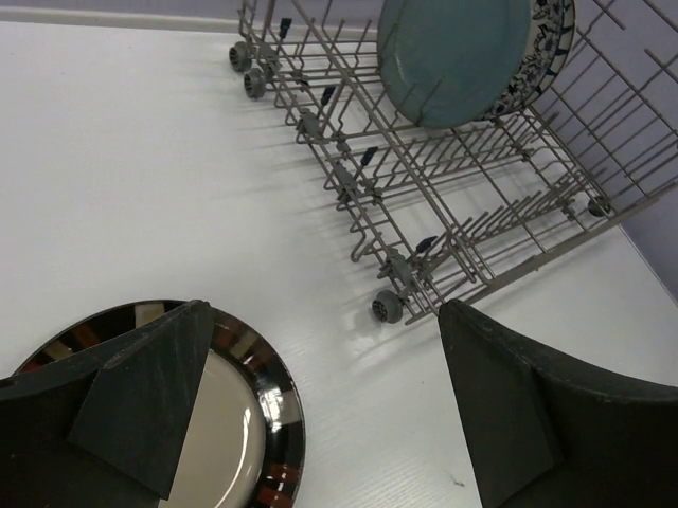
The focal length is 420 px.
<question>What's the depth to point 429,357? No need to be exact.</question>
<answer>18 inches</answer>
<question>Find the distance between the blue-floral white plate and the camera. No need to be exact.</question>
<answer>19 inches</answer>
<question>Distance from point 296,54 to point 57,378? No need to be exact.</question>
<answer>22 inches</answer>
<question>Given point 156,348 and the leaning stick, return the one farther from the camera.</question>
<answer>leaning stick not found</answer>
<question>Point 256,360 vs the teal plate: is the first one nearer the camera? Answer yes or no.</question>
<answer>yes</answer>
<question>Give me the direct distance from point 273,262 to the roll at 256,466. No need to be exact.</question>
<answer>not in this picture</answer>
